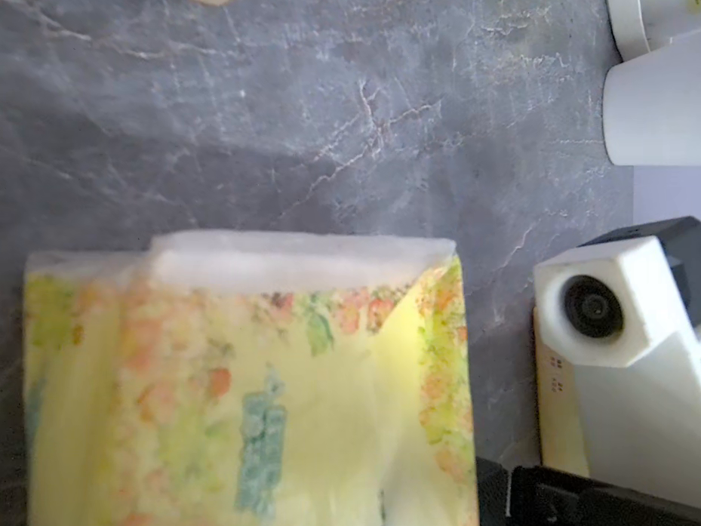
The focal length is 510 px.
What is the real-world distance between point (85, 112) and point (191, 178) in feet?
0.084

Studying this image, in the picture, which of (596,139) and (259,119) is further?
(596,139)

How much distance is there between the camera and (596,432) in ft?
0.524

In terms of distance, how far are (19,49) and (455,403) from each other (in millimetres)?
108

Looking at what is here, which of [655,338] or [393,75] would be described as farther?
[393,75]

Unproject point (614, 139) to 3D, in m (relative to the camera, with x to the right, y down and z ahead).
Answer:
(0.184, -0.080, 0.382)

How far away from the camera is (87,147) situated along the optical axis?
98mm

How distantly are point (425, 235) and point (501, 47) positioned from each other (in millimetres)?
107

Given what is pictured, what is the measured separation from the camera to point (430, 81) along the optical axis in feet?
0.654

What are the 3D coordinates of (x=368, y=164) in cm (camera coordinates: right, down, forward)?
(0.5, -2.9, 16.8)

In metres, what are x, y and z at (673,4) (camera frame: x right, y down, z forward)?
(0.222, -0.167, 0.385)

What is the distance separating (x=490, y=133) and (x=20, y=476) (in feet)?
0.705

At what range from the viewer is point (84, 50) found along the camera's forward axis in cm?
9.8

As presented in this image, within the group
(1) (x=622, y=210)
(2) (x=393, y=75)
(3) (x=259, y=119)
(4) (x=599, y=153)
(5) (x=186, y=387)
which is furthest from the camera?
(1) (x=622, y=210)

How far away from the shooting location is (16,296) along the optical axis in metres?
0.087

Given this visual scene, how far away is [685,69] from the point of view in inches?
13.54

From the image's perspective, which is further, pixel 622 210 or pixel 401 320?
pixel 622 210

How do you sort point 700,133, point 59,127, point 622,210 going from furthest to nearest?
1. point 622,210
2. point 700,133
3. point 59,127

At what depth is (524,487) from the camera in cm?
18.4

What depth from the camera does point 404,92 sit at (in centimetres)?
18.5

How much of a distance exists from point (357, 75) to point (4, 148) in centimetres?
10.6

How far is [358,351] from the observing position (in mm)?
93

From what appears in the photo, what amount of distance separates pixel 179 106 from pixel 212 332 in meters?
0.064
